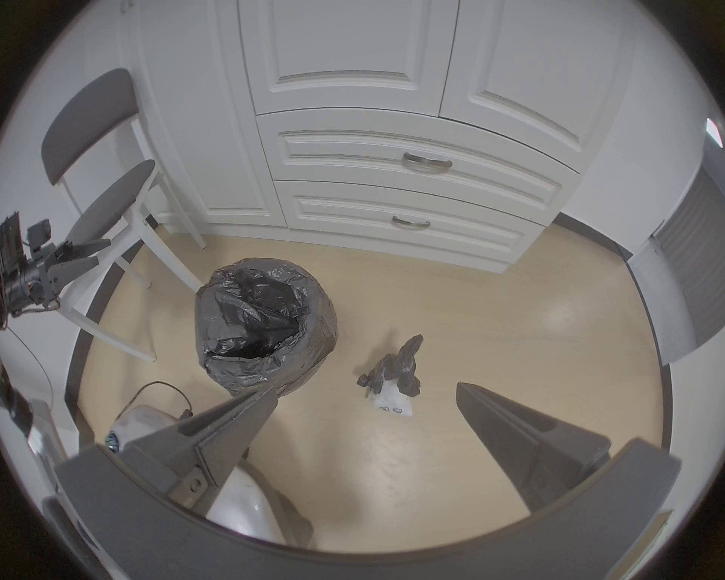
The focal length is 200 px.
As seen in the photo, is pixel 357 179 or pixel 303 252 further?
pixel 303 252

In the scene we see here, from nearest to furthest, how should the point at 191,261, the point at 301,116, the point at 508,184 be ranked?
the point at 301,116, the point at 508,184, the point at 191,261

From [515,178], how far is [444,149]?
0.187 metres

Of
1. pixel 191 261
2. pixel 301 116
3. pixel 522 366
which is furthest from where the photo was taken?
pixel 191 261

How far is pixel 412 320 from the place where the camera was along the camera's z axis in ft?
1.832

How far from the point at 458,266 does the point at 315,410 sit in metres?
0.648

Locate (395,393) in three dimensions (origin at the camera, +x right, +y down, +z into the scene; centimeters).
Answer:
(7.1, 22.2, 39.2)

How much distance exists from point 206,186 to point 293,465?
0.859 m

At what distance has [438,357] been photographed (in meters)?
0.503

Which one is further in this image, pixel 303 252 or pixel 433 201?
pixel 303 252

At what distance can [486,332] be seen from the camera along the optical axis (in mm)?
540

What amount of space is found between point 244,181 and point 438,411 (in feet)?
2.743

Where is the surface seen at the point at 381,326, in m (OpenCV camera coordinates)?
(0.054, 0.100, 0.549)

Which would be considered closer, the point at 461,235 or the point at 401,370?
the point at 401,370

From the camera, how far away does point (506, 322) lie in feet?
1.829

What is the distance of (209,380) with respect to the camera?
44.2cm

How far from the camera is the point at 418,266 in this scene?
662mm

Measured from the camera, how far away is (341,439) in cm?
39.5

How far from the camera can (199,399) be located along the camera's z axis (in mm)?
410

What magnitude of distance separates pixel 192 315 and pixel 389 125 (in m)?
0.800

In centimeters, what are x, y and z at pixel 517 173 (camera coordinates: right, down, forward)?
(35.9, -27.2, 33.8)

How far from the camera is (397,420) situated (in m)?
0.421

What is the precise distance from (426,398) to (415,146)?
1.945 feet
